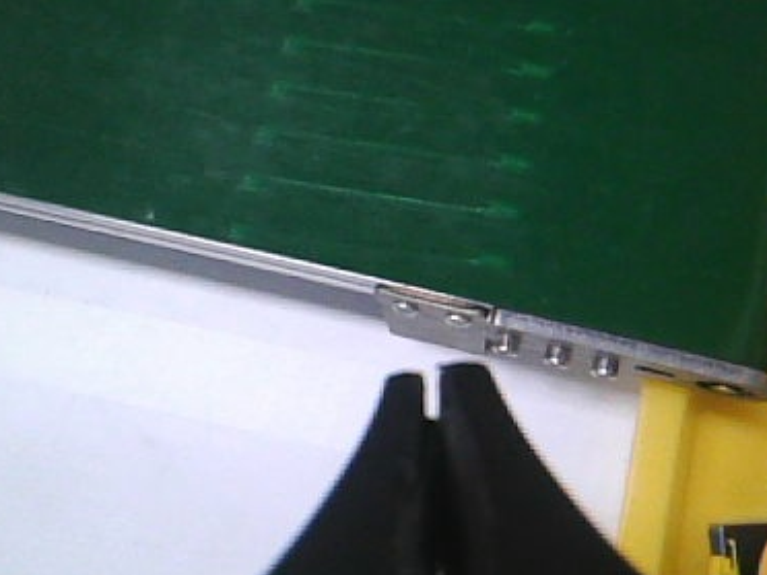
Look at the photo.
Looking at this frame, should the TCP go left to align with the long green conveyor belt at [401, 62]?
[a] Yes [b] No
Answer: [a] Yes
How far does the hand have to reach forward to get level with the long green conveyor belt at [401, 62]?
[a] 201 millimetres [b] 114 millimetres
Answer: [a] 201 millimetres
